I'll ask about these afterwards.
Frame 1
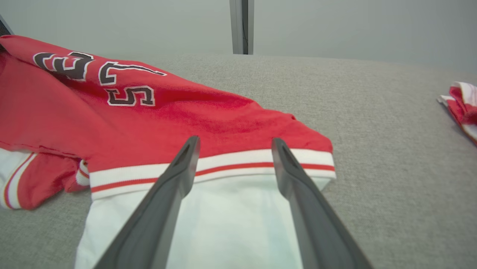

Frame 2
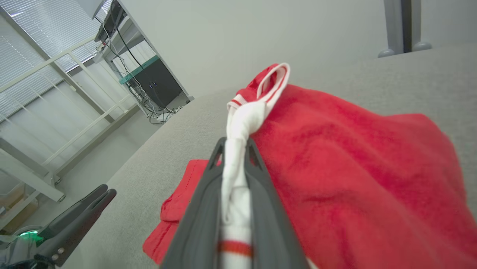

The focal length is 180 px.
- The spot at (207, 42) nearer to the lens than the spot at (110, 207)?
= No
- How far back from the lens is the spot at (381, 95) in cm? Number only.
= 21.1
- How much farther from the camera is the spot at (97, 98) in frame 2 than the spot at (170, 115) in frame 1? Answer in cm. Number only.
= 296.2
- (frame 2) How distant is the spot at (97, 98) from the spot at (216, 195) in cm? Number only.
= 397.9
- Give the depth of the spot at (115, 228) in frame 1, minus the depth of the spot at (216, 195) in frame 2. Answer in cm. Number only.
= 3.6
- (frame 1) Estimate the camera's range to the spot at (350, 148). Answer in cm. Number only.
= 15.1
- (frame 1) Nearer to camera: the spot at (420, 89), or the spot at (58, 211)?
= spot at (58, 211)
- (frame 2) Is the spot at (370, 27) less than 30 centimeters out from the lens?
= No
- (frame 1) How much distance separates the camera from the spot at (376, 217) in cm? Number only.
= 11.3
